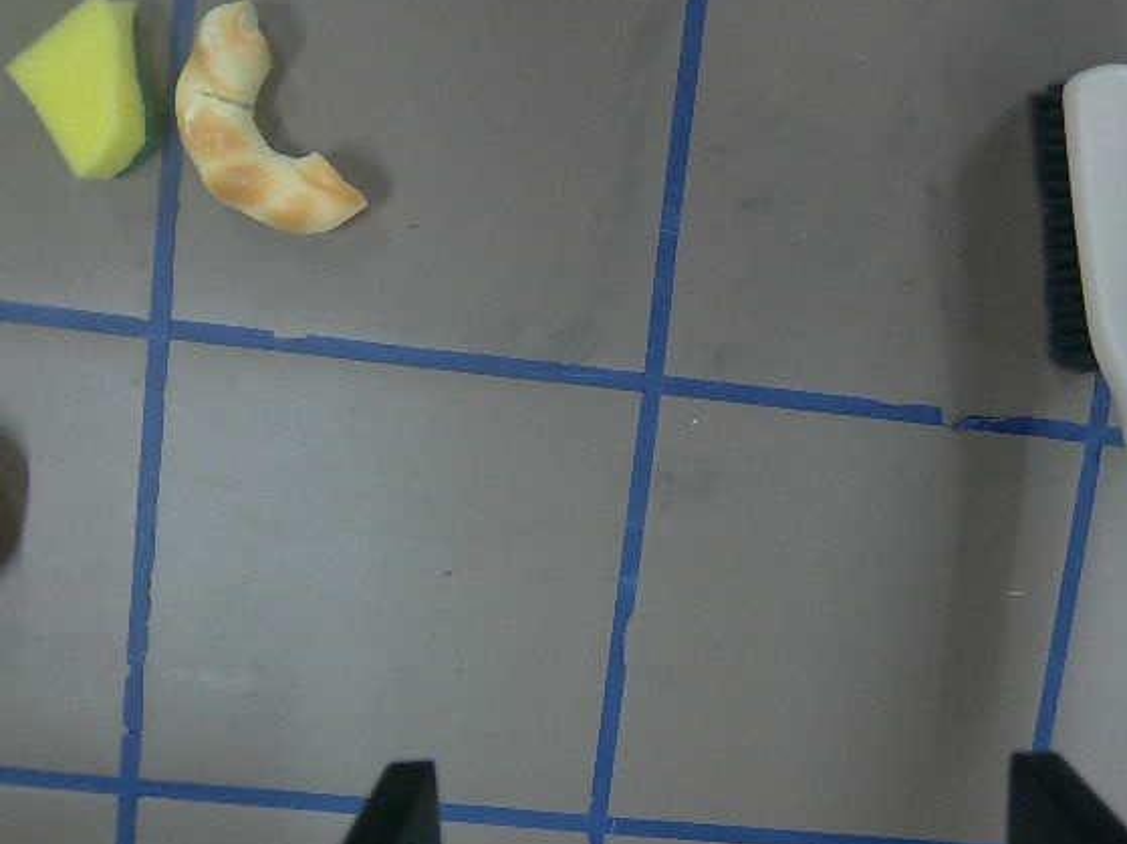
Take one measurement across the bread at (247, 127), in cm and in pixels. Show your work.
Actual span ≈ 10.0 cm
Edge pixels: (196, 39), (308, 232)
Span in pixels = √((308 − 196)² + (232 − 39)²) = 223 px
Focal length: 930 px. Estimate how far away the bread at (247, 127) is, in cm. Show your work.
Distance = focal length × actual span ÷ span in pixels = 930 × 10.0 ÷ 223 = 41.7 cm
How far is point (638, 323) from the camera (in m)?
0.476
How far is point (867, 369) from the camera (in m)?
0.487
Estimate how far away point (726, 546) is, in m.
0.492
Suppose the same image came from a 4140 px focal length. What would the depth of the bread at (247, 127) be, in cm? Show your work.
Distance = focal length × actual span ÷ span in pixels = 4140 × 10.0 ÷ 223 = 185.7 cm
